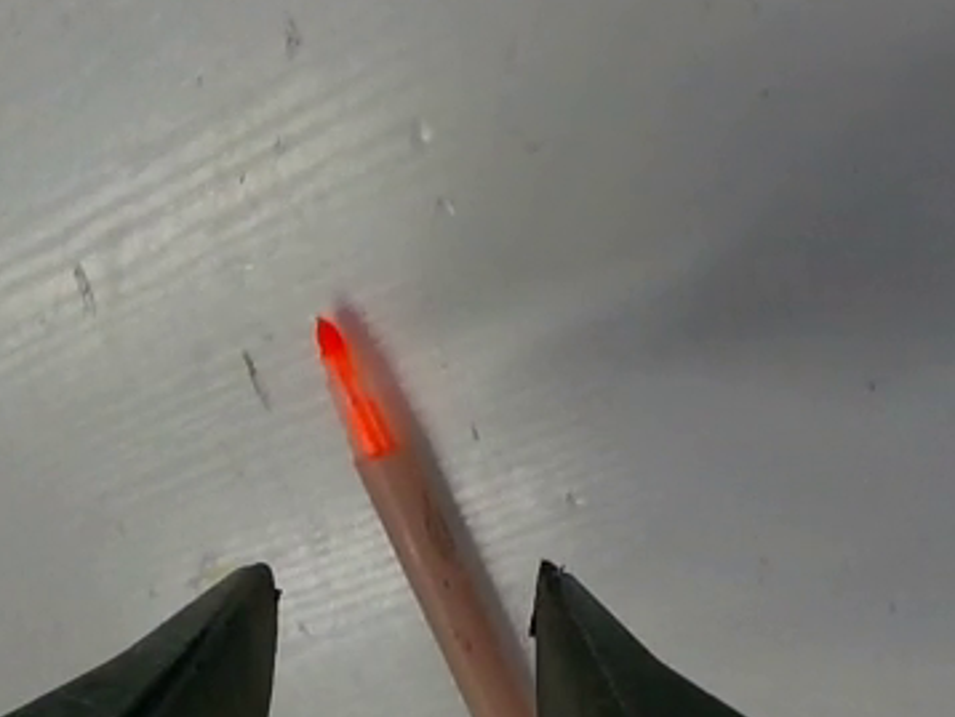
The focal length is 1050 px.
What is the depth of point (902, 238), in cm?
16.8
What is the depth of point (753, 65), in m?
0.163
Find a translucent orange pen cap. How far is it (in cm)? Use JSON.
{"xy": [353, 393], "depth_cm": 19.2}
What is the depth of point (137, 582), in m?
0.224
